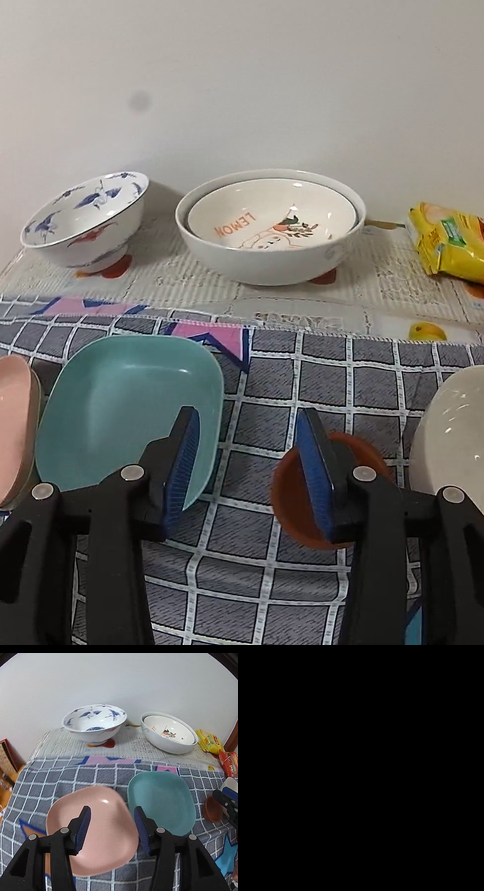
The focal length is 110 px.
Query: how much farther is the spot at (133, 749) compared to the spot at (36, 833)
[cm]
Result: Approx. 17.2 centimetres
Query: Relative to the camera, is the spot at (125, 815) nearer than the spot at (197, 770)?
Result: Yes
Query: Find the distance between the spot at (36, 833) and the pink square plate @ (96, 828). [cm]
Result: Approx. 12.0 centimetres
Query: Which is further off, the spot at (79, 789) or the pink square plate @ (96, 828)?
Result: The spot at (79, 789)
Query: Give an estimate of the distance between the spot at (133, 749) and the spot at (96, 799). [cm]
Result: Approx. 18.8 centimetres
